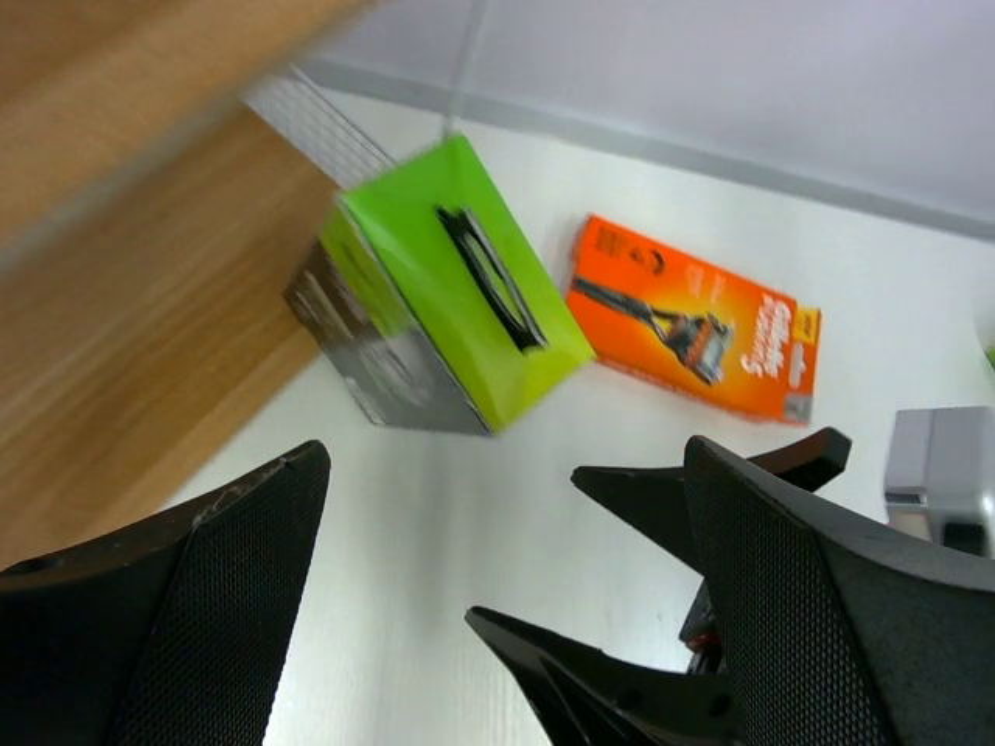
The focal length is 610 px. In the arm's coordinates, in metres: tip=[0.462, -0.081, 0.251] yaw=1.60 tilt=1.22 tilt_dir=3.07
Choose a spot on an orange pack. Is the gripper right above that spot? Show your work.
Orange pack: at (669, 317)
Where the gripper would land: (398, 528)
Gap right in the image ≈ 0.178 m
Gap up in the image ≈ 0.145 m
Image right, in the arm's axes = (cos(yaw), sin(yaw)) = (cos(1.60), sin(1.60)) = (-0.029, 1.000)
Image up, in the arm's axes = (-sin(yaw), cos(yaw)) = (-1.000, -0.029)
Move = gap right * image right + gap up * image up = 0.178 * (-0.029, 1.000) + 0.145 * (-1.000, -0.029) = (-0.150, 0.174) m
Goal = tip + move = (0.462, -0.081) + (-0.150, 0.174) = (0.312, 0.093) m
Length of the move = sqrt((-0.150)^2 + 0.174^2) = 0.230 m
Lined up (within 0.02 m)? 0.230 >= 0.02, so no
